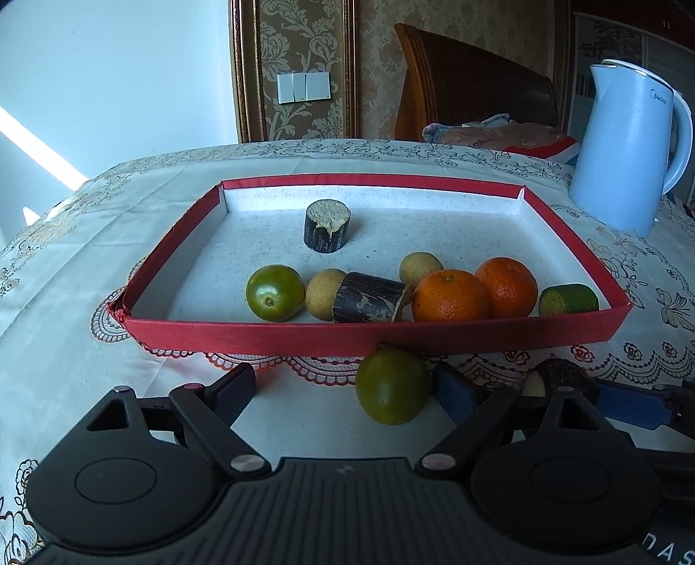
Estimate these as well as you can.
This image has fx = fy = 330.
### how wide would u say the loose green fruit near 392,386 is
3cm.

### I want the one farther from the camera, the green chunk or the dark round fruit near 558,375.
The green chunk.

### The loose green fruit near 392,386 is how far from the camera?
13cm.

